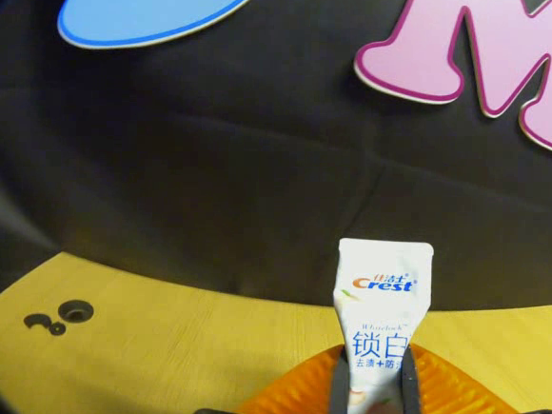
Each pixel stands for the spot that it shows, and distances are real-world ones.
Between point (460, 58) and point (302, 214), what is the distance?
0.26m

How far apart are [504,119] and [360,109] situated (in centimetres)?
17.4

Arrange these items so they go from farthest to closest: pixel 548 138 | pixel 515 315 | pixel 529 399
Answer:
pixel 515 315 → pixel 548 138 → pixel 529 399

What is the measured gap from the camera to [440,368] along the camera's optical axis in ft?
0.30

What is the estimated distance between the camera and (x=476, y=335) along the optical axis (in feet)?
1.09

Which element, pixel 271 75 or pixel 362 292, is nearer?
pixel 362 292

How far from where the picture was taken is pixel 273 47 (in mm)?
258

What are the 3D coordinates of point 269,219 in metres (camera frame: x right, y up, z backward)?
(-0.007, -0.016, -0.346)

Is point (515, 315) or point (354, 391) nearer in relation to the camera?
point (354, 391)

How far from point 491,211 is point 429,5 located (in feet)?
0.98

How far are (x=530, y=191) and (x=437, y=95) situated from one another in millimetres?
206

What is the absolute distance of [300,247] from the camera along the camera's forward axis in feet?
1.19

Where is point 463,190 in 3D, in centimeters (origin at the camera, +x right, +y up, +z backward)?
(21.7, 2.3, -30.6)

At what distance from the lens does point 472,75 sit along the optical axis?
0.809ft

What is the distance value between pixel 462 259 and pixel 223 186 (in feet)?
1.07

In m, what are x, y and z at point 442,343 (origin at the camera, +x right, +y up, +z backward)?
(0.206, -0.211, -0.323)

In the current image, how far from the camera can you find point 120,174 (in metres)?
0.33

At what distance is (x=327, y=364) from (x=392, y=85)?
0.904 ft

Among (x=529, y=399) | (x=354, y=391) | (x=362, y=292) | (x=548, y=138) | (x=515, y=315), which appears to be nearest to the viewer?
(x=354, y=391)

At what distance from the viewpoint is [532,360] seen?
254 mm

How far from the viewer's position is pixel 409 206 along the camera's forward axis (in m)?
0.32

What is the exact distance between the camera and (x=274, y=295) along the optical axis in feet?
1.32
